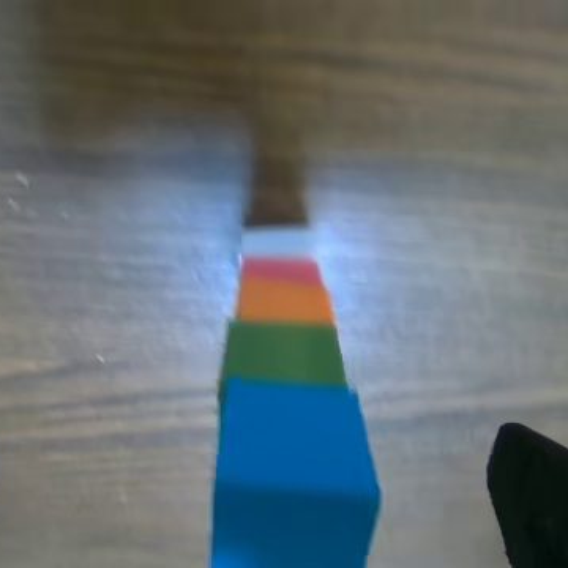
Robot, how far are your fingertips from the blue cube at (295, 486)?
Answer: ~1.6 centimetres.
